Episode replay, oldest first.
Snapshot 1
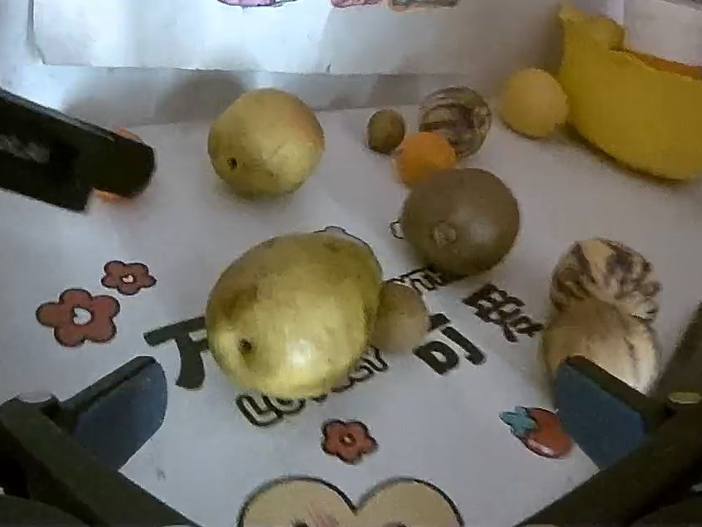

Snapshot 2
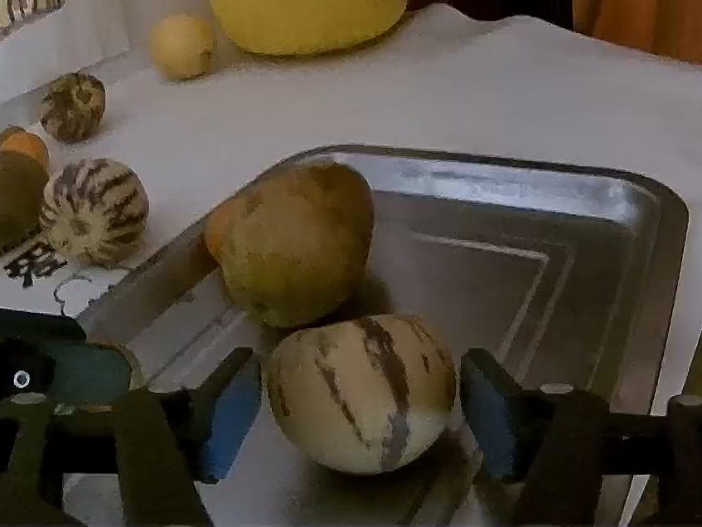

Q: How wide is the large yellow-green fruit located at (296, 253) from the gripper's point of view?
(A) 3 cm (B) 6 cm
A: B
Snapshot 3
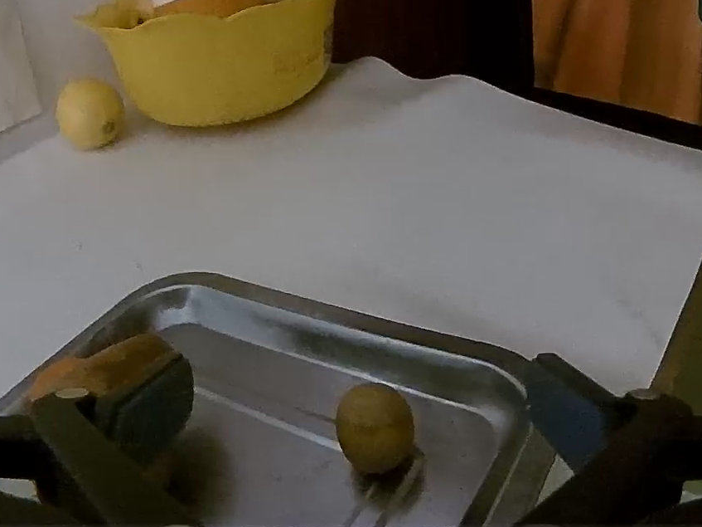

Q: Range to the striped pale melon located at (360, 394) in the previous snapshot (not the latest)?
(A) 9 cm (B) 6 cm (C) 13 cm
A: C
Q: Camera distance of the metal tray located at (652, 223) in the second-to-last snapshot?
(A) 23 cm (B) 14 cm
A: A
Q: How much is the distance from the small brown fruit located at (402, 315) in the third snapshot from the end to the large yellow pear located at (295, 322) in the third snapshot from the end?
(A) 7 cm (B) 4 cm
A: A
